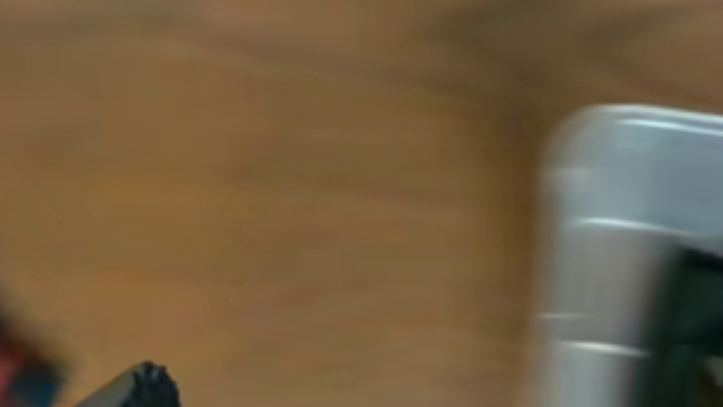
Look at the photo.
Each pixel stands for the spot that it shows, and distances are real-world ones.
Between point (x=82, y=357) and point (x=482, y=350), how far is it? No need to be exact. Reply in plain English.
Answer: Point (x=482, y=350) and point (x=82, y=357) sit about 9 inches from each other.
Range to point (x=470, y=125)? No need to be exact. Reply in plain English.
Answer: Looking through the camera, point (x=470, y=125) is about 18 inches away.
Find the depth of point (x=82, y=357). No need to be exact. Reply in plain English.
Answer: The depth of point (x=82, y=357) is 18 inches.
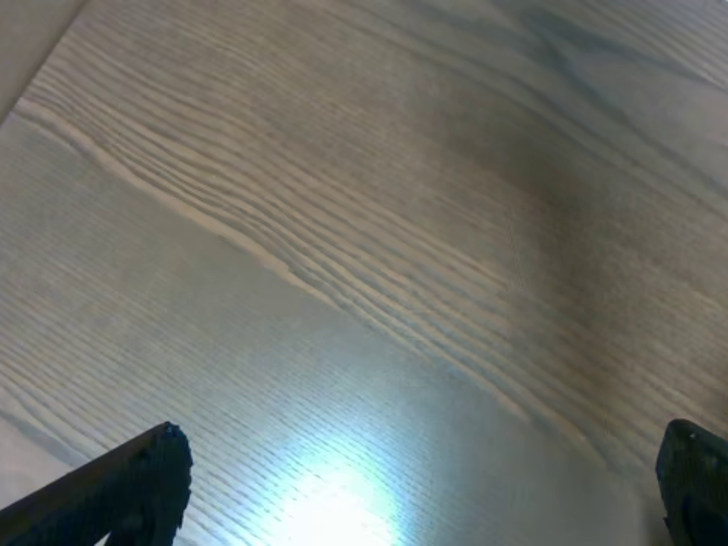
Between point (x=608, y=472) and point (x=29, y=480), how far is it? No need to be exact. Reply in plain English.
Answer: Point (x=29, y=480) and point (x=608, y=472) sit about 16 inches from each other.
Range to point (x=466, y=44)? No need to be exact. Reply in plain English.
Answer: Looking through the camera, point (x=466, y=44) is about 15 inches away.
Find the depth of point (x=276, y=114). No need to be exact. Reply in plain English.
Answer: The depth of point (x=276, y=114) is 15 inches.
